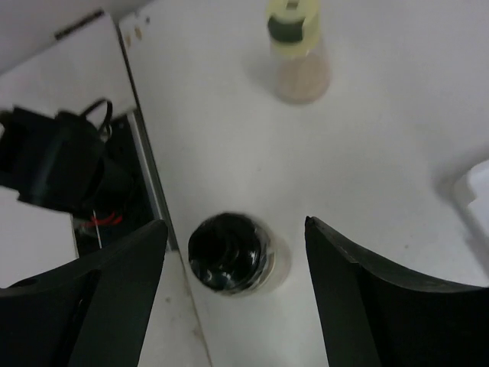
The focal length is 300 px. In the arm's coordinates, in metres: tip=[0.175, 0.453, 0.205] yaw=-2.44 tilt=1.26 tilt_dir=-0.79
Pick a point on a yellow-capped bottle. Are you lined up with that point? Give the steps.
Yellow-capped bottle: at (302, 76)
Where the gripper would land, going straight down: (262, 247)
Offset right in the picture: about 0.038 m
Offset up in the picture: about 0.181 m
Picture right, in the arm's axes = (cos(yaw), sin(yaw)) = (cos(-2.44), sin(-2.44)) = (-0.764, -0.645)
Picture up, in the arm's axes = (-sin(yaw), cos(yaw)) = (0.645, -0.764)
Move = offset right * picture right + offset up * picture up = 0.038 * (-0.764, -0.645) + 0.181 * (0.645, -0.764) = (0.088, -0.163) m
Target = tip + move = (0.175, 0.453) + (0.088, -0.163) = (0.263, 0.290) m
Length of the move = sqrt(0.088^2 + (-0.163)^2) = 0.185 m
Lined up (within 0.02 m)? 0.185 >= 0.02, so no
